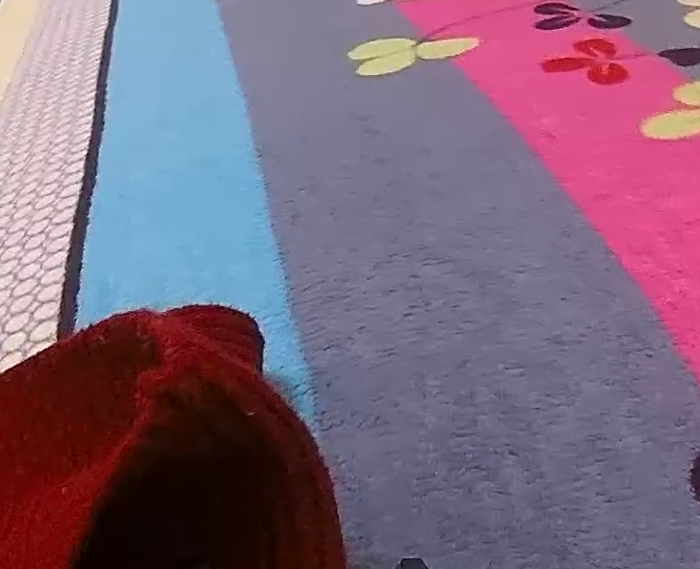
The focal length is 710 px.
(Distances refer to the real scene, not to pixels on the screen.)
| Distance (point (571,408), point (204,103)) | 324 mm. |
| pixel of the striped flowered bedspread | (503,257) |
